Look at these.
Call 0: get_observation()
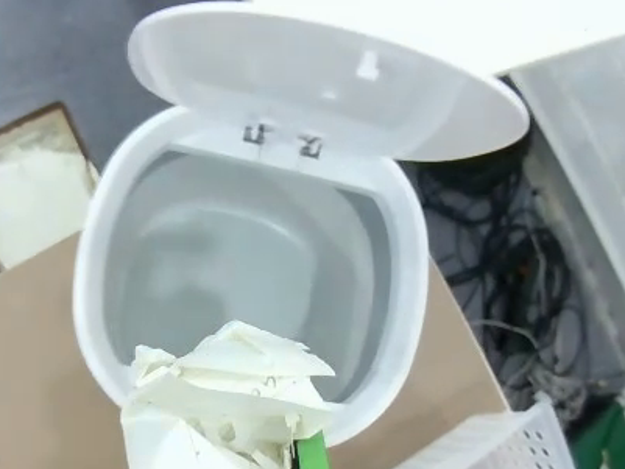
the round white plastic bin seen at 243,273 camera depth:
305 mm
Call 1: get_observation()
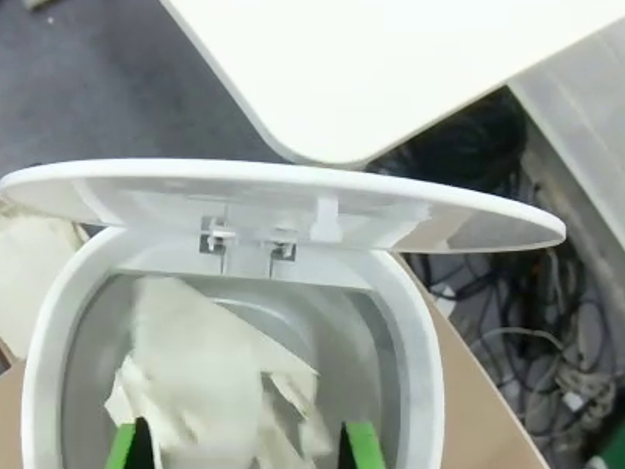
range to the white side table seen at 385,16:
399 mm
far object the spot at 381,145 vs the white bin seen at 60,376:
The spot at 381,145
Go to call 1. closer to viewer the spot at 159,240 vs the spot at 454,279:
The spot at 159,240
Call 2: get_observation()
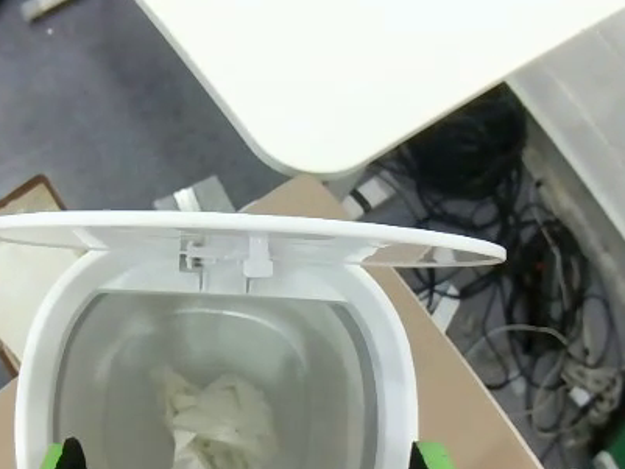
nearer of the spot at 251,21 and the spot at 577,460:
The spot at 251,21
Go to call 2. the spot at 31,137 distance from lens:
1218 mm
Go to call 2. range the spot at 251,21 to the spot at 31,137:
1039 mm
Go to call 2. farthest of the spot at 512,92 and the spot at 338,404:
The spot at 512,92
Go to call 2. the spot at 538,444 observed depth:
1228 mm
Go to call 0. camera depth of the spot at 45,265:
310 mm
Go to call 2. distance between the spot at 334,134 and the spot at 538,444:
1157 mm
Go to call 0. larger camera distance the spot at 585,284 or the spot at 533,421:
The spot at 585,284
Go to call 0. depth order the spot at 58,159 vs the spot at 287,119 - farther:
The spot at 58,159
